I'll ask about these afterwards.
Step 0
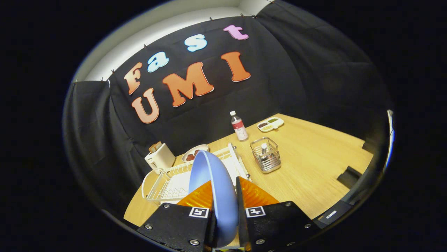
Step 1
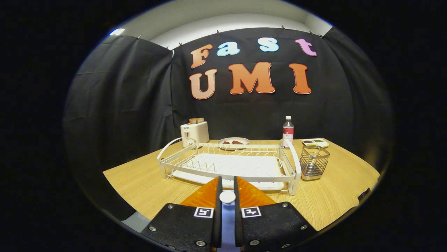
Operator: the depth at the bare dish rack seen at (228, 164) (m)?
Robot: Approx. 0.426 m.
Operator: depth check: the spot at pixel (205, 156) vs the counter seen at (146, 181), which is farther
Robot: The spot at pixel (205, 156).
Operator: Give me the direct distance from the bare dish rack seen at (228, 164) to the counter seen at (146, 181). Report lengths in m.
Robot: Approx. 0.321 m.
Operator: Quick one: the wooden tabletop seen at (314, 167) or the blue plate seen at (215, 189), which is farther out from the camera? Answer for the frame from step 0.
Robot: The wooden tabletop.
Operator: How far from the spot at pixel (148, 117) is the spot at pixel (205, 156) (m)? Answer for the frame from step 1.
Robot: Approx. 0.692 m.
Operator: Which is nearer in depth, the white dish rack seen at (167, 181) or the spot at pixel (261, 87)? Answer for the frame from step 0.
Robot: The white dish rack seen at (167, 181).
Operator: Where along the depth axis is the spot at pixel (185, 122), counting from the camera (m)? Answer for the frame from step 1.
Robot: Approx. 1.022 m.
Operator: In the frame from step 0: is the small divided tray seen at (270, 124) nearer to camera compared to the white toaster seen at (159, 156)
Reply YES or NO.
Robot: NO.
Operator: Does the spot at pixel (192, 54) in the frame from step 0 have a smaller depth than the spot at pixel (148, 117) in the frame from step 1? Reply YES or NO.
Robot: YES.
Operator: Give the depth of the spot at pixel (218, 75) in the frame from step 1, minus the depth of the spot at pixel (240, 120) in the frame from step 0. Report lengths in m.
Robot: 0.245 m.
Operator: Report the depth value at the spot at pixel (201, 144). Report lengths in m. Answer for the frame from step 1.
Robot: Approx. 0.523 m.
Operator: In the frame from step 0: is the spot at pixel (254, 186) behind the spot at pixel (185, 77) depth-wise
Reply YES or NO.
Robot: NO.
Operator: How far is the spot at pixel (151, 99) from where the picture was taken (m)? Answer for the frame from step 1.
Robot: Approx. 0.823 m.
